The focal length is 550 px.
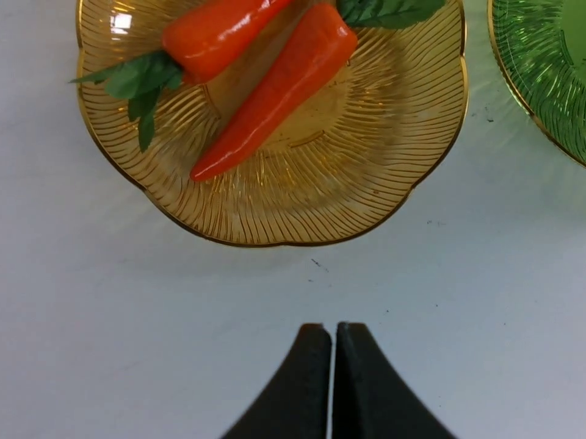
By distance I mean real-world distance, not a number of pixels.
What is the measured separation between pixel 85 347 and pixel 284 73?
0.706ft

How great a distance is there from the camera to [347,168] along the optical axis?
14.75 inches

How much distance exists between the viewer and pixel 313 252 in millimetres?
375

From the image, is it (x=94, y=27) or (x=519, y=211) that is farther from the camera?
(x=519, y=211)

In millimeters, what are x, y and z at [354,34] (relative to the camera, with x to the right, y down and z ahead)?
(39, -116, 345)

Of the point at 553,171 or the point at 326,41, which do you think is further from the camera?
the point at 553,171

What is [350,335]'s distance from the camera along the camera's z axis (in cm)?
10.8

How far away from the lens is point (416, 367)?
0.37 metres

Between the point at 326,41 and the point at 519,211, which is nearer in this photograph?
the point at 326,41

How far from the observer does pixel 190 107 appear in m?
0.37

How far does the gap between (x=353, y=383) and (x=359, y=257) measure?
0.29 metres

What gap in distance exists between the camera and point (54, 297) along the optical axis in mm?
361

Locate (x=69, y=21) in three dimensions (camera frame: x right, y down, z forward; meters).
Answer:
(-0.148, -0.131, 0.378)

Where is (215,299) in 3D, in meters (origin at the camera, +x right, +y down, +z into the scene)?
(-0.051, 0.053, 0.368)

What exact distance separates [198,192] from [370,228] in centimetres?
11.2

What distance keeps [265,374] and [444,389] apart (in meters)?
0.12

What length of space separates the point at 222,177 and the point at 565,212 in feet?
0.81

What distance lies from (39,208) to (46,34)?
0.12m

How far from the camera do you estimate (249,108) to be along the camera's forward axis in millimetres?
353

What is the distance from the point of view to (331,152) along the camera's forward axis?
14.84 inches

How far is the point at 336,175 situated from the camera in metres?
0.37
